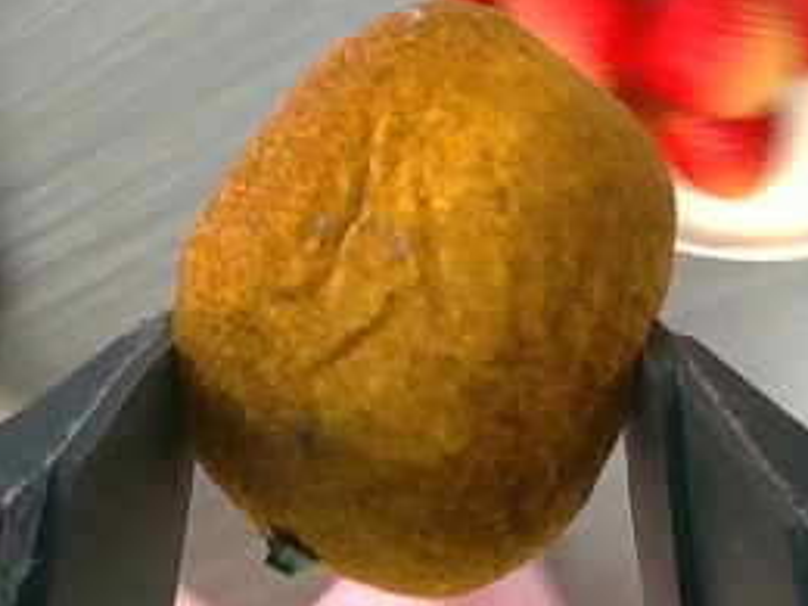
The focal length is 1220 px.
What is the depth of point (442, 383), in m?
0.122
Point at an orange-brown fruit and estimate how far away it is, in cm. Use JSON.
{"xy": [427, 271], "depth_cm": 12.5}
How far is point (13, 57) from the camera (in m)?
0.527
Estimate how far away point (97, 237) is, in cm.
49.7
